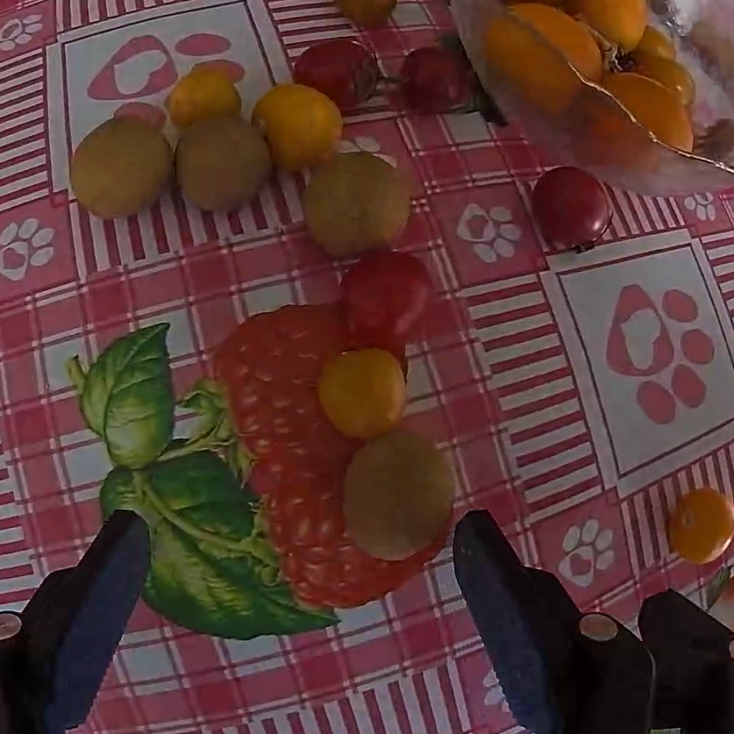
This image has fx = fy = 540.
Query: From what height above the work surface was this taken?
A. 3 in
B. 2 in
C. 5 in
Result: C
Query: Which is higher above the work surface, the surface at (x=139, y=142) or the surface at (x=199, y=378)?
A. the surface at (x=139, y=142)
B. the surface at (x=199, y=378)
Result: A
